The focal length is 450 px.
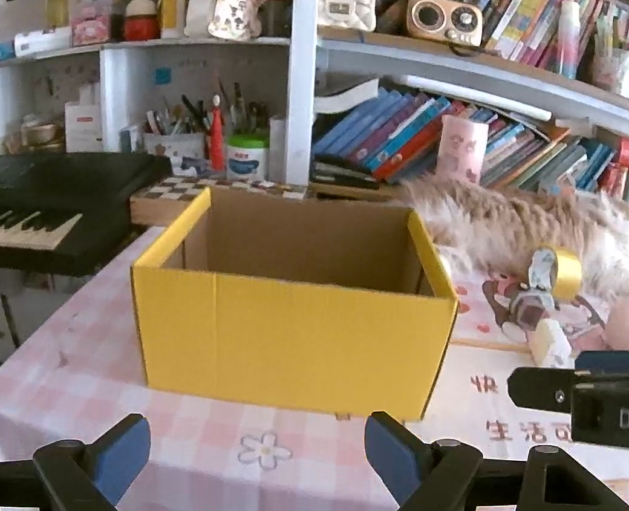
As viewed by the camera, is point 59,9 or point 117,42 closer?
point 117,42

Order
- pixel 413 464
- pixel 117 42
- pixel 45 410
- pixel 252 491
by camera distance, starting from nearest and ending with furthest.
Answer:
pixel 413 464 < pixel 252 491 < pixel 45 410 < pixel 117 42

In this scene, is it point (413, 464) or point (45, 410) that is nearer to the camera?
point (413, 464)

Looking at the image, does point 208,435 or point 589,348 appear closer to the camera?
point 208,435

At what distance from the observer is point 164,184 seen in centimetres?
73.8

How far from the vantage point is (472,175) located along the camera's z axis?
766 mm

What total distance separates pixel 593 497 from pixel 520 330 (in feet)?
1.581

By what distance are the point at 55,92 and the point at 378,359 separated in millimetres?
1172

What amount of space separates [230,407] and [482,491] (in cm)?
29.2

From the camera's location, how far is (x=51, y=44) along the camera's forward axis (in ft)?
2.629

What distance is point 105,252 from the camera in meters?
0.613

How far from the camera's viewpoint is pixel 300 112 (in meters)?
0.752

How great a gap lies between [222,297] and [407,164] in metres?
0.623

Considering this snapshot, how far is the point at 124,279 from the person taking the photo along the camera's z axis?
518mm

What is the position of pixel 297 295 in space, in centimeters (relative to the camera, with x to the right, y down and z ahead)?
(-1.1, 2.7, 30.6)

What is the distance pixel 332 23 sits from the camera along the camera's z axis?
700 mm

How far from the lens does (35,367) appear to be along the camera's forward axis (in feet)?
1.162

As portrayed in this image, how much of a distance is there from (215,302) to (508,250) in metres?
0.476

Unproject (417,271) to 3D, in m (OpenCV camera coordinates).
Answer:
(0.099, 0.014, 0.430)

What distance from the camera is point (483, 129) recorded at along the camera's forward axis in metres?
0.740

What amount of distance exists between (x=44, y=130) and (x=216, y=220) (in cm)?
74.3

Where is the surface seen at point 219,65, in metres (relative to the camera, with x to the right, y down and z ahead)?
(-0.210, -0.457, 0.992)

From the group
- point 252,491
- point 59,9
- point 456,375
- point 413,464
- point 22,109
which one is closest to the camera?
point 413,464
